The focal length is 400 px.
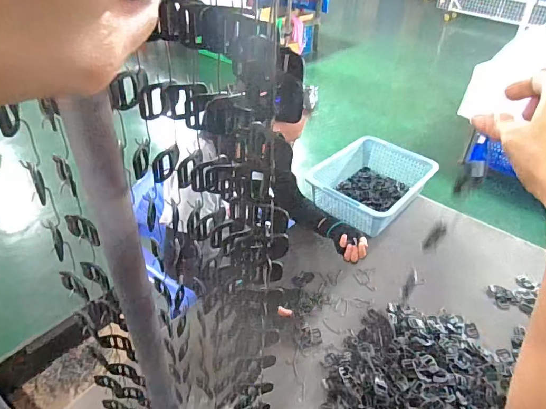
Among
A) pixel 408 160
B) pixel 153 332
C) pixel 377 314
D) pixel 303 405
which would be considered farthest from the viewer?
pixel 408 160

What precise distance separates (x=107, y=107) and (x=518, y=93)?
279mm

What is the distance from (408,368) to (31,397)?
0.875 metres

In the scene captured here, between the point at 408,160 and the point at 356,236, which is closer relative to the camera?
the point at 356,236

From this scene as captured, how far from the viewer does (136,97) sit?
1.063 ft

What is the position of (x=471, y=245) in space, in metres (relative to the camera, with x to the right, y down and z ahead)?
(0.576, 0.120, 1.117)

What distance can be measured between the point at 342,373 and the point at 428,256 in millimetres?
516

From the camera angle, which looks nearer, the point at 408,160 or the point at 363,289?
the point at 363,289

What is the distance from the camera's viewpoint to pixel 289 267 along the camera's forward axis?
42.98 inches

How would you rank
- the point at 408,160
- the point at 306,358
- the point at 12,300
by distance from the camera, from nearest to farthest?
the point at 306,358, the point at 408,160, the point at 12,300

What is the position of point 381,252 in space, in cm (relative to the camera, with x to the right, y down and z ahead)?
(32.5, 14.5, 117.8)

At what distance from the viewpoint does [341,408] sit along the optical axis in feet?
2.563

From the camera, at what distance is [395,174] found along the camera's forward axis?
144.9cm

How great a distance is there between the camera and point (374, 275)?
43.31 inches

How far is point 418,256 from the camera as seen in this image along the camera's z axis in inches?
46.80

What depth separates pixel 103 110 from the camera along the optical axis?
0.721 feet

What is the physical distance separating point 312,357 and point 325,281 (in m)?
0.237

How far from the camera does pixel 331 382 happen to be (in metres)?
0.828

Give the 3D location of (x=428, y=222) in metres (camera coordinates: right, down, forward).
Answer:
(0.494, 0.056, 1.234)

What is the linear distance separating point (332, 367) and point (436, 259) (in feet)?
1.730

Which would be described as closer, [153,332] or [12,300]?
[153,332]

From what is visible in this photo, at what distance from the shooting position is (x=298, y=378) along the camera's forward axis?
847 mm

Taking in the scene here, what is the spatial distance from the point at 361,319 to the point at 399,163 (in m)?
0.680
